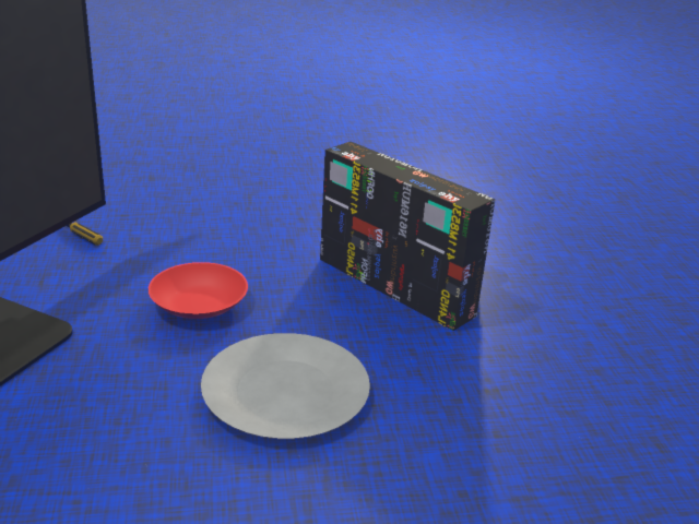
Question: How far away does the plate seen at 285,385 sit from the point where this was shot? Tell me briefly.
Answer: Maybe 105 cm.

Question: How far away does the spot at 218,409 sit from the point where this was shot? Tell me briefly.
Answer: Maybe 98 cm.

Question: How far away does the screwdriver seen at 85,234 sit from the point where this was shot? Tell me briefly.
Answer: Maybe 134 cm.

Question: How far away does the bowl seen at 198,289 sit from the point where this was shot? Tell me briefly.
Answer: Maybe 124 cm.

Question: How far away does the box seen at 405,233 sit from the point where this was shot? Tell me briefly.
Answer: Maybe 119 cm.

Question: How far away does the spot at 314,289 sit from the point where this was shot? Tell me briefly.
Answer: Maybe 126 cm.

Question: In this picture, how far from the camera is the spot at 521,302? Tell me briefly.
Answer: Around 126 cm.

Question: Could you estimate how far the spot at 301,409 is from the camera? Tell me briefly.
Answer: Depth: 101 cm.

